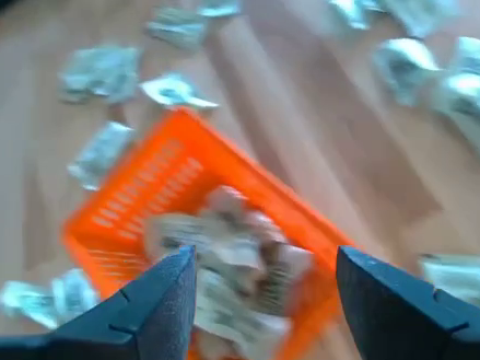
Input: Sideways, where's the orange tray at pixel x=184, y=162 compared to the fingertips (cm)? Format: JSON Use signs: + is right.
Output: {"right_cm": -5}
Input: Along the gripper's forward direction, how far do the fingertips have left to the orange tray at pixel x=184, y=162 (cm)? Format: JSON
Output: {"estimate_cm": 15}
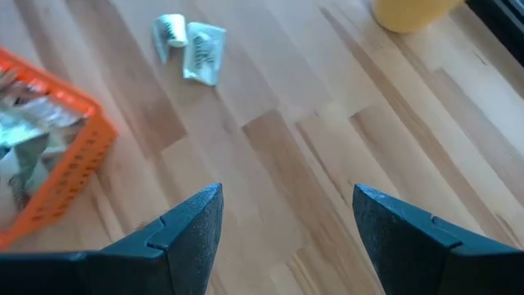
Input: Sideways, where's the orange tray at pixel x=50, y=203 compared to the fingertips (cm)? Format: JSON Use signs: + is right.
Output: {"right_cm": -17}
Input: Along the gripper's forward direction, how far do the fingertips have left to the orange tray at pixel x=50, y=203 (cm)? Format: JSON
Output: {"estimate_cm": 7}
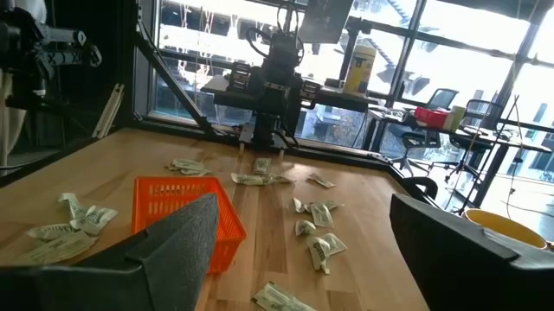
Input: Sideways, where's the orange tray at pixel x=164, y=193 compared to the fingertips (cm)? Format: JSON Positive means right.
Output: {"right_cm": -17}
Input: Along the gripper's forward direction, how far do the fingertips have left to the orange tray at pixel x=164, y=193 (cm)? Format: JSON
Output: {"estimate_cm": 25}
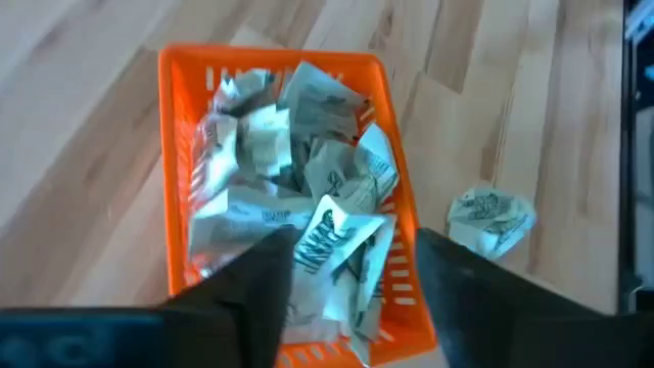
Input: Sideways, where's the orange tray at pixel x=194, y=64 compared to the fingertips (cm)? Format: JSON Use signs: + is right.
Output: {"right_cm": -7}
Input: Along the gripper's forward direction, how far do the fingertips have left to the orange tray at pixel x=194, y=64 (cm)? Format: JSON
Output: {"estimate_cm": 7}
